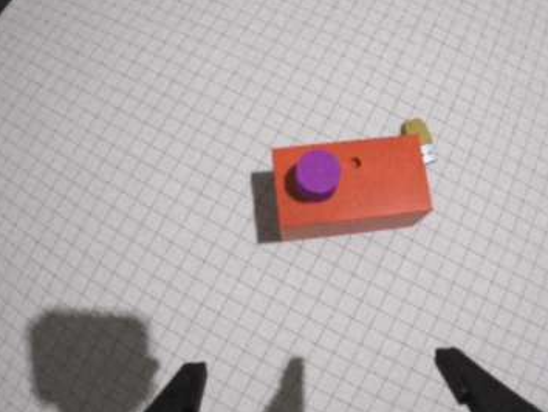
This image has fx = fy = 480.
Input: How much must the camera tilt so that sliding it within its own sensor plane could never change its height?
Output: 13°
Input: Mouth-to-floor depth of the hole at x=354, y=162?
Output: 0.5 cm
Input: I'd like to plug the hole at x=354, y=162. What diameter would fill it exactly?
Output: 0.6 cm
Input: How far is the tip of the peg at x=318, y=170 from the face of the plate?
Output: 2.1 cm
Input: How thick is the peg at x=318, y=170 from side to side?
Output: 2.2 cm
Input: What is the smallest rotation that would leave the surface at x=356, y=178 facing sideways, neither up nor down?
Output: 90°
